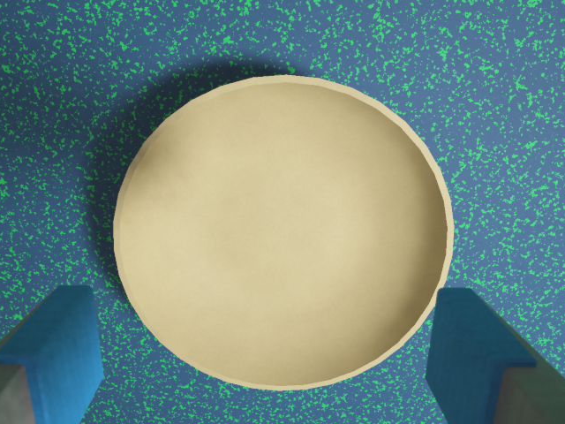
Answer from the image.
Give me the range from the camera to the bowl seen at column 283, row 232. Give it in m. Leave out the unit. 0.247
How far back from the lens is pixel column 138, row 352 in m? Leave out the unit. 0.275
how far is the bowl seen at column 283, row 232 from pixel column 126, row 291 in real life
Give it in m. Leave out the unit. 0.087
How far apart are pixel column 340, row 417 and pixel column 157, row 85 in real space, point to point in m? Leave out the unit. 0.230
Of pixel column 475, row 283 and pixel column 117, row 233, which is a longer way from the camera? pixel column 475, row 283
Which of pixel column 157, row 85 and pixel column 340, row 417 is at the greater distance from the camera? pixel column 340, row 417
